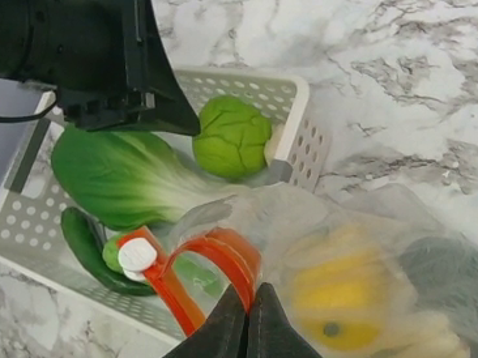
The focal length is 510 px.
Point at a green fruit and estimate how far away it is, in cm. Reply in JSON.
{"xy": [227, 146], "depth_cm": 41.6}
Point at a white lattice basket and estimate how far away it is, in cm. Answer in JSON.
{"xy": [22, 237], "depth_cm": 49.4}
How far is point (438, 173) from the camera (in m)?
0.386
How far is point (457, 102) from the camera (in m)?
0.395
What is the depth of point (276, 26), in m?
0.504
